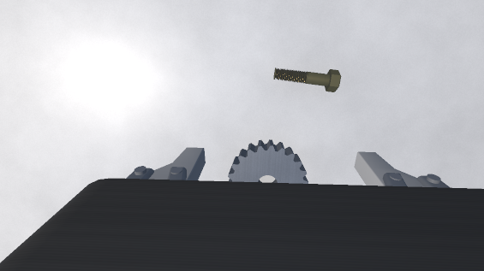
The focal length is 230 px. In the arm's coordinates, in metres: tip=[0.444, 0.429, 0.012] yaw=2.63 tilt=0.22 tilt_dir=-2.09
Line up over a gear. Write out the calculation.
Gear: at (267, 164)
Going straight down, the gripper lands at: (274, 138)
Offset right in the image ≈ -0.005 m
Offset up in the image ≈ -0.013 m
Image right, in the arm's axes = (cos(yaw), sin(yaw)) = (cos(2.63), sin(2.63)) = (-0.872, 0.490)
Image up, in the arm's axes = (-sin(yaw), cos(yaw)) = (-0.490, -0.872)
Move = offset right × image right + offset up × image up = -0.005 × (-0.872, 0.490) + (-0.013) × (-0.490, -0.872) = (0.011, 0.009) m
Goal = tip + move = (0.444, 0.429) + (0.011, 0.009) = (0.455, 0.438) m
Distance to move = √(0.011² + 0.009²) = 0.014 m
Lined up before moving (within 0.02 m)? 0.014 < 0.02, so yes
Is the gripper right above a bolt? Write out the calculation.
Bolt: at (311, 78)
Going straight down, the gripper lands at: (274, 138)
Offset right in the image ≈ 0.021 m
Offset up in the image ≈ 0.042 m
Image right, in the arm's axes = (cos(yaw), sin(yaw)) = (cos(2.63), sin(2.63)) = (-0.872, 0.490)
Image up, in the arm's axes = (-sin(yaw), cos(yaw)) = (-0.490, -0.872)
Move = offset right × image right + offset up × image up = 0.021 × (-0.872, 0.490) + 0.042 × (-0.490, -0.872) = (-0.039, -0.026) m
Goal = tip + move = (0.444, 0.429) + (-0.039, -0.026) = (0.405, 0.403) m
Distance to move = √((-0.039)² + (-0.026)²) = 0.047 m
Lined up (within 0.02 m)? 0.047 ≥ 0.02, so no
